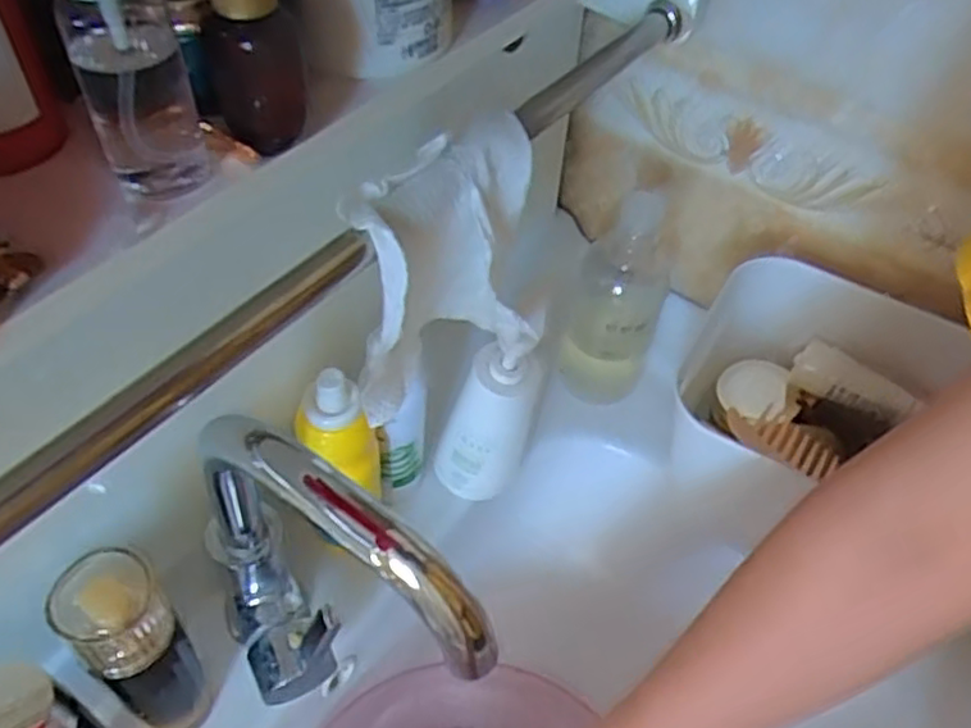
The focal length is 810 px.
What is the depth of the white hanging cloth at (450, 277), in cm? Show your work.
Edges: (513, 114), (374, 426)
True size ≈ 18.5 cm
Size in the image = √((513 − 374)² + (426 − 114)²) = 342 px
Distance = focal length × true size / size in the image = 810 × 18.5 / 342 = 43.8 cm
